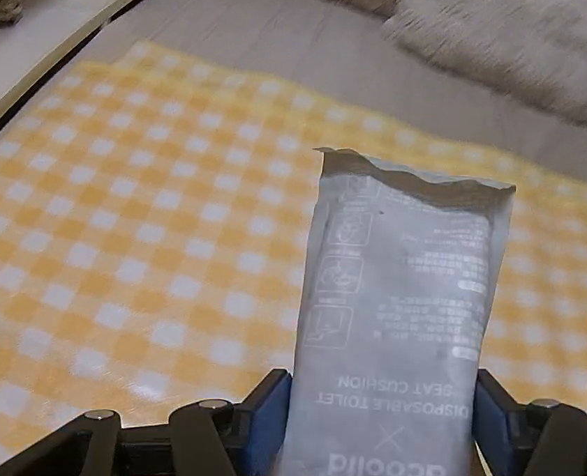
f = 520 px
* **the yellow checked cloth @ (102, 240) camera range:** 35.9 cm
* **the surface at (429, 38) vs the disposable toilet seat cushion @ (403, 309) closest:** The disposable toilet seat cushion @ (403, 309)
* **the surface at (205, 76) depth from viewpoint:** 53.5 cm
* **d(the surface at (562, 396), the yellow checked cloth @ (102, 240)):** 36.0 cm
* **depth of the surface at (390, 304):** 14.5 cm
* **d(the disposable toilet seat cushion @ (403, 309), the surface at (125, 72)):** 46.2 cm
